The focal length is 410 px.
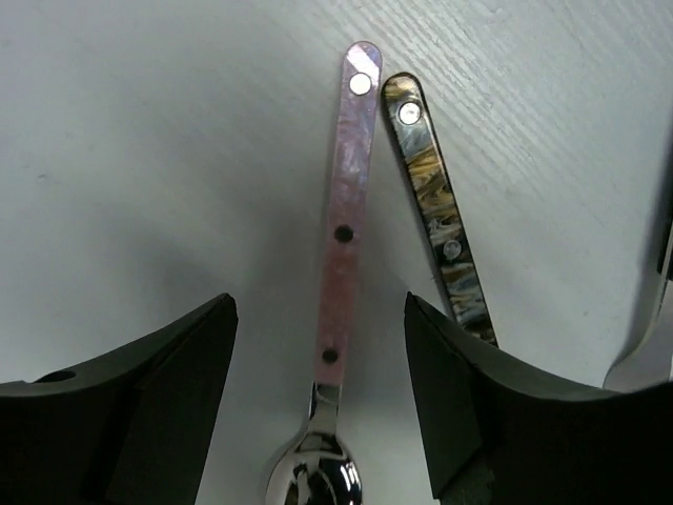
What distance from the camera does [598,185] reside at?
135 mm

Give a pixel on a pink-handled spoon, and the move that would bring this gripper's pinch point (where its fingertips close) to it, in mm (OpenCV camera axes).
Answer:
(342, 210), offset (8, -32, -16)

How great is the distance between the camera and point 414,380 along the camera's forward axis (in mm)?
130

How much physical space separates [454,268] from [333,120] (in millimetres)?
63

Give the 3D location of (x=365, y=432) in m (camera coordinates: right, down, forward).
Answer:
(0.012, 0.072, 0.170)

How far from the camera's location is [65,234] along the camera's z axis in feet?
0.473

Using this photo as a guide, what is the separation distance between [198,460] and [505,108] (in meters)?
0.137

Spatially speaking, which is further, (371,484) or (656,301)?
(371,484)

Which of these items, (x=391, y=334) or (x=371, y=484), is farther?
(x=371, y=484)

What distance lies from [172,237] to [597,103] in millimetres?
145

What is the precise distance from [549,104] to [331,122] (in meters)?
0.068

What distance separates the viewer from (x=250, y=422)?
17.0cm

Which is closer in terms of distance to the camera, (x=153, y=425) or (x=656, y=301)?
(x=153, y=425)

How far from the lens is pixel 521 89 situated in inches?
4.94

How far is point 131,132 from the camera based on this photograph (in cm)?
13.2

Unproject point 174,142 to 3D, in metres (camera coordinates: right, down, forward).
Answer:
(-0.053, -0.038, 0.133)

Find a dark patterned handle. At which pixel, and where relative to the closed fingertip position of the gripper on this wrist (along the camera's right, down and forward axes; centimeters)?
(442, 221), offset (4.0, -2.9, -1.6)

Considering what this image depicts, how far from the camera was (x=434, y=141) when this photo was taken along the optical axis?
0.126m

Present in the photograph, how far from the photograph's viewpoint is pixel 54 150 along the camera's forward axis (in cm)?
13.5
